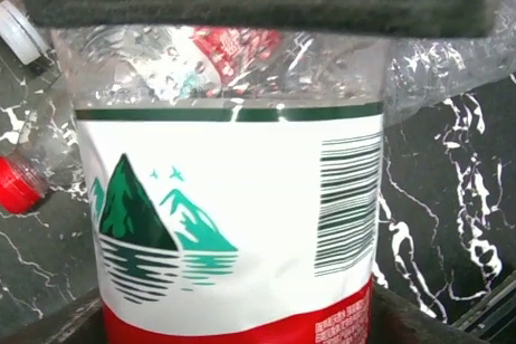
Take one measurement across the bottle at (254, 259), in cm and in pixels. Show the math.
Actual size ≈ 5.5 cm
Endpoints: (97, 259), (372, 259)
Size in pixels = 372 − 97 = 275 px
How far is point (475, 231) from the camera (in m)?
0.415
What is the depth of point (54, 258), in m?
0.313
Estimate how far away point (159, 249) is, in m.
0.085
